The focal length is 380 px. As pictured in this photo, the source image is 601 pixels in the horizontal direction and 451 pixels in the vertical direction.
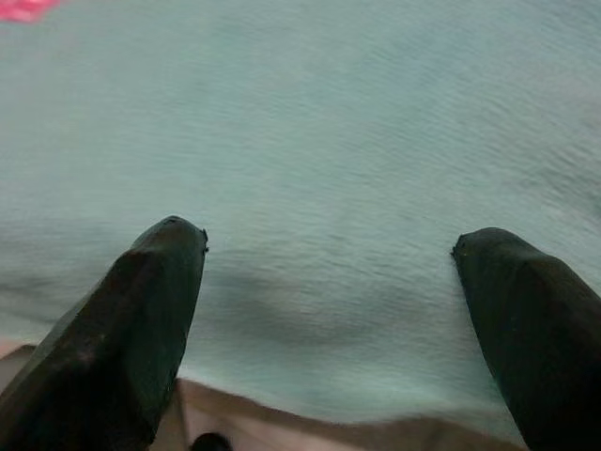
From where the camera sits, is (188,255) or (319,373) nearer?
(188,255)

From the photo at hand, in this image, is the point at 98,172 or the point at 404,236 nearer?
the point at 404,236

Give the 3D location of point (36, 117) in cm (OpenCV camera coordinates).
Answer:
(-13.0, -5.1, 18.3)

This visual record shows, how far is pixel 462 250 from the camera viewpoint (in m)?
0.10

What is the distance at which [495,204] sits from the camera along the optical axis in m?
0.10

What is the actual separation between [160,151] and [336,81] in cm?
7.3

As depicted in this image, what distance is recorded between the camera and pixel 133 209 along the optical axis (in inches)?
5.57

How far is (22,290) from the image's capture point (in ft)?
0.53

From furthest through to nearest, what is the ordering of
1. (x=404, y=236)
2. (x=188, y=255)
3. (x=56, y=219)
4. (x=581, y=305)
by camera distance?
(x=56, y=219) > (x=404, y=236) > (x=188, y=255) > (x=581, y=305)

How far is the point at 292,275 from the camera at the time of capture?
0.12m

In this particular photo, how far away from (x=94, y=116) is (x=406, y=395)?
0.17 m

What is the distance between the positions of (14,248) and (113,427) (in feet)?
0.46

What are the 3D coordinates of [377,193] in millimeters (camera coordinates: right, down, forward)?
(22, -9, 114)

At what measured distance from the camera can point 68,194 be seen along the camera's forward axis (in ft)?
0.51

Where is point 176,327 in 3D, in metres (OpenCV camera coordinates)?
(-0.026, 0.022, 0.078)

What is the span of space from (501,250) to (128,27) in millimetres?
207

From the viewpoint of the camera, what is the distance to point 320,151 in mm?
126

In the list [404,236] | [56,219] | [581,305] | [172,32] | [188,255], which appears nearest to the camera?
[581,305]

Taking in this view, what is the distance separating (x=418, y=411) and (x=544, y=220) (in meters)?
0.06

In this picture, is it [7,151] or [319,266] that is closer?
[319,266]

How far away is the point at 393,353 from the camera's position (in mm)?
111

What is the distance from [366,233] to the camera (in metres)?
0.11

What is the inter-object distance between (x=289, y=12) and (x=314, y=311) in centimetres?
12.5
